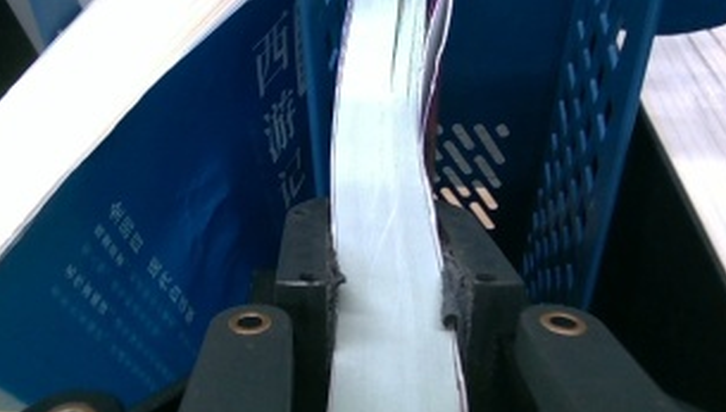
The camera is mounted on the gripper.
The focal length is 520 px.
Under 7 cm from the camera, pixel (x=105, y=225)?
No.
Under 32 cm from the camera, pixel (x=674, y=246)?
Yes.
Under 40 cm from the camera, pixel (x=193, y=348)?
Yes.
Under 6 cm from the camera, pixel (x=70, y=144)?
No.
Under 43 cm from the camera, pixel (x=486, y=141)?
Yes.
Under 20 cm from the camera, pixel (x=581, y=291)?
Yes.
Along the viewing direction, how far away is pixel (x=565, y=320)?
The distance from the camera to pixel (x=565, y=320) is 7.3 cm.
